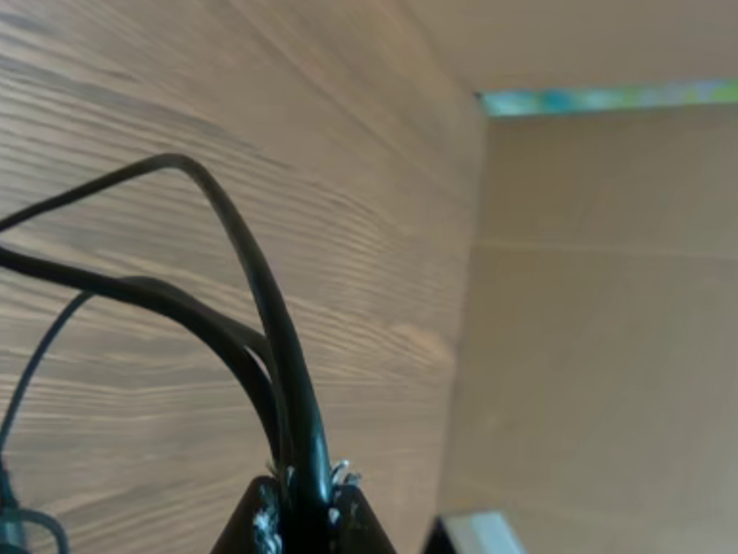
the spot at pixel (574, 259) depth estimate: 37.4 in
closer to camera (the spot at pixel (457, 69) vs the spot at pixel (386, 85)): the spot at pixel (386, 85)
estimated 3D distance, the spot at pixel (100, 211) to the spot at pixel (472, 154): 27.3 in
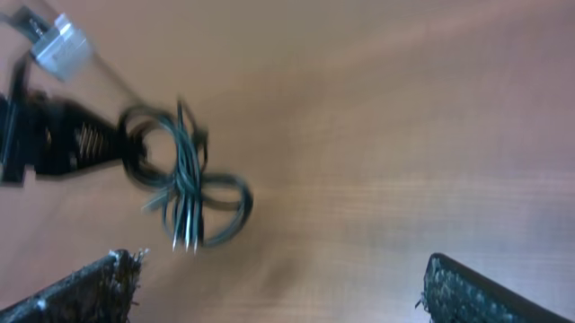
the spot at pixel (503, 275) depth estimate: 10.0 in
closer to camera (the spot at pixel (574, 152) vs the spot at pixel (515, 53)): the spot at pixel (574, 152)
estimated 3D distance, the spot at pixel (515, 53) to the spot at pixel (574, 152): 7.2 in
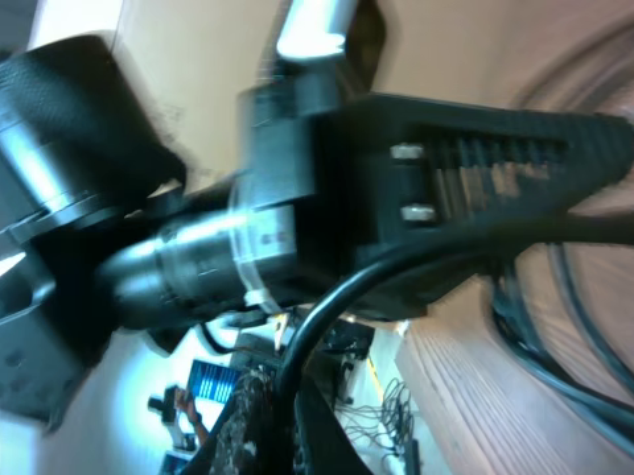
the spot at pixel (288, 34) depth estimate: 6.7 in
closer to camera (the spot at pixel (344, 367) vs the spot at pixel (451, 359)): the spot at pixel (451, 359)
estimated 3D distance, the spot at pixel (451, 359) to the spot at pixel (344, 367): 127.1 in
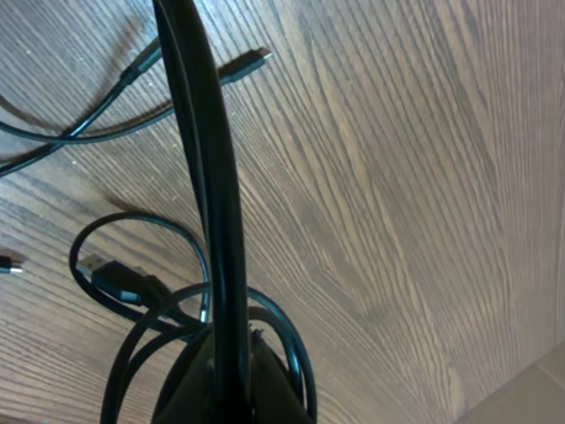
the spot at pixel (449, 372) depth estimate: 26.6 in
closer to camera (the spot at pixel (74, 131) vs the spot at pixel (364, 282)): the spot at pixel (74, 131)
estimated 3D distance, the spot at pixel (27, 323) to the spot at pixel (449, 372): 25.0 in
